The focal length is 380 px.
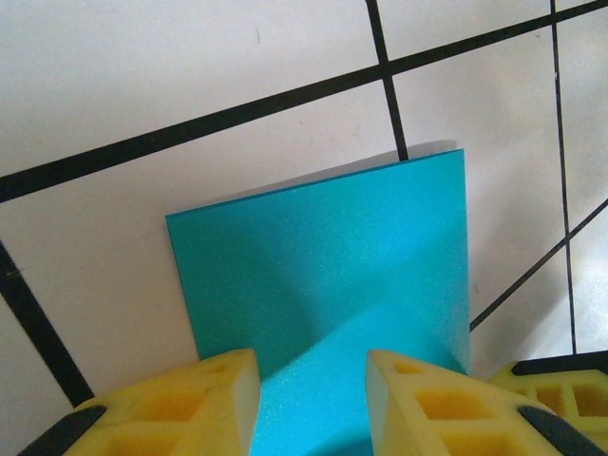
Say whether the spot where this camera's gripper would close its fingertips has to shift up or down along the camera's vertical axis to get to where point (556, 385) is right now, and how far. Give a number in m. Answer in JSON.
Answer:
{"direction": "down", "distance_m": 0.018}

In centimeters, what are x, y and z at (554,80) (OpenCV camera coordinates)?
(10.8, -6.4, 15.9)

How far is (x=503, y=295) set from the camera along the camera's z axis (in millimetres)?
157

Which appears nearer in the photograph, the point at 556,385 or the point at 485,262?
the point at 556,385

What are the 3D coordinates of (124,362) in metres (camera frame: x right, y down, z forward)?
(-0.037, 0.027, 0.077)

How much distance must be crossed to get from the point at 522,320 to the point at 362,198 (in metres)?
0.118

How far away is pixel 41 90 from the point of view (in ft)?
0.211

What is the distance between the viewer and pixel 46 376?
70 millimetres

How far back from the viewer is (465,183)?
0.437 ft

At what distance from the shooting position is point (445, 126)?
0.123 meters

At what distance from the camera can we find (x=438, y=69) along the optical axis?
118 millimetres

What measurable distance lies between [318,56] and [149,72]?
1.64 inches

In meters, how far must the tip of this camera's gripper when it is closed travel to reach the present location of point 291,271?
0.024

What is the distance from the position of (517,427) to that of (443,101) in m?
0.097

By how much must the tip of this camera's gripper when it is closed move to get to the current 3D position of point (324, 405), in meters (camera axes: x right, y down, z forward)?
(0.005, 0.016, 0.014)

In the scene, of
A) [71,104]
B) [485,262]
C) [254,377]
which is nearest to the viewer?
[71,104]

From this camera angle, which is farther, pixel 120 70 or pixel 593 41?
pixel 593 41

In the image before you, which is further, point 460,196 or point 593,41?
point 593,41

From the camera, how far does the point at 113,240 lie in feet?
0.241

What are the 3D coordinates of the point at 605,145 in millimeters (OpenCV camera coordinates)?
(160, -44, 196)

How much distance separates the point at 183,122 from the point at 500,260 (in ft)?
0.437

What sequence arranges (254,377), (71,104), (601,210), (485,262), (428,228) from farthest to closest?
(601,210)
(485,262)
(428,228)
(254,377)
(71,104)

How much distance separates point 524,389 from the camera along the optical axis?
0.424 feet

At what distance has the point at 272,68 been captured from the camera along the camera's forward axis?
0.087m

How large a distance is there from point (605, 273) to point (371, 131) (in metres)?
0.201

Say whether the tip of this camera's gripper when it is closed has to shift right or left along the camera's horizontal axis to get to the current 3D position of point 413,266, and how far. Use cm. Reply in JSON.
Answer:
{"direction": "right", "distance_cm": 3.4}

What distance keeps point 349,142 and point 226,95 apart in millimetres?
36
